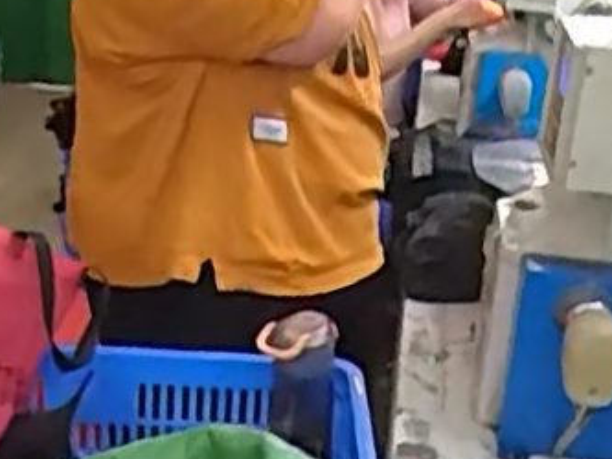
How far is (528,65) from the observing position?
2230 mm

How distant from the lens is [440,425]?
4.104 ft

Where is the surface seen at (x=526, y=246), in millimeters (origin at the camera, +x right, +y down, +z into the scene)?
(226, 18, 1251)

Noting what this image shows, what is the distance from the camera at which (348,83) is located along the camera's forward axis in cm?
151.9

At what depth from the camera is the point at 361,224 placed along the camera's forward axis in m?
1.570

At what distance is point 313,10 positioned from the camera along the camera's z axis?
4.512ft

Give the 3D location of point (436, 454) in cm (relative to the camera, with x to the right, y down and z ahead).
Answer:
(12.9, 22.3, 120.0)

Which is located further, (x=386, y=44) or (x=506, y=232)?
(x=386, y=44)

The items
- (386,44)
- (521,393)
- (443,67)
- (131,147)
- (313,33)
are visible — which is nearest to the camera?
(521,393)

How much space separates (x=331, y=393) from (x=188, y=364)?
6.46 inches

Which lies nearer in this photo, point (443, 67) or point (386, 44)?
point (386, 44)

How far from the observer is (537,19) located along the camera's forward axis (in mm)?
2273

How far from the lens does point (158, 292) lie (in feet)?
4.745

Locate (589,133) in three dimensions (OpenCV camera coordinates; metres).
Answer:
(0.257, -0.087, 1.116)

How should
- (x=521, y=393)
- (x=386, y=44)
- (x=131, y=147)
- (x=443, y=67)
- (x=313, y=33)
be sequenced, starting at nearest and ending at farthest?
(x=521, y=393) < (x=313, y=33) < (x=131, y=147) < (x=386, y=44) < (x=443, y=67)

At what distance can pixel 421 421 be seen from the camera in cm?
125.3

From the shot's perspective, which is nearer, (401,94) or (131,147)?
(131,147)

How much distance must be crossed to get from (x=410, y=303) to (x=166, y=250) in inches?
12.58

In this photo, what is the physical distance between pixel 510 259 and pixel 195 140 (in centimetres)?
41.3

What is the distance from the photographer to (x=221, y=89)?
138.6 centimetres

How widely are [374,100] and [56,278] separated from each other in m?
0.519

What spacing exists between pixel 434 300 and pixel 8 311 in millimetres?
566

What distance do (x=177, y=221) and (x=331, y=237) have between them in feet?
0.653
